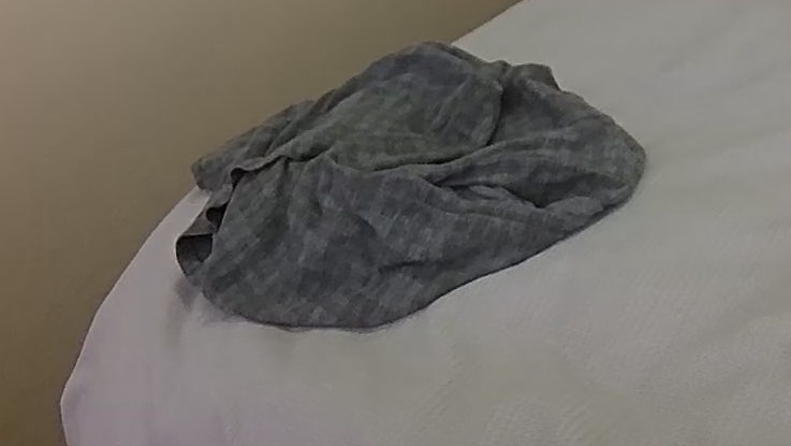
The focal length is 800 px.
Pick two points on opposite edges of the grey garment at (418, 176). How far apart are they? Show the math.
Physical size ≈ 25.2 cm
Opposite edges: (199, 286), (576, 97)
Apparent size = √((576 − 199)² + (286 − 97)²) = 422 px
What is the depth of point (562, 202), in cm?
44.1
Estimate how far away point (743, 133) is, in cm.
48.8
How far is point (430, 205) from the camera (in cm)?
41.9
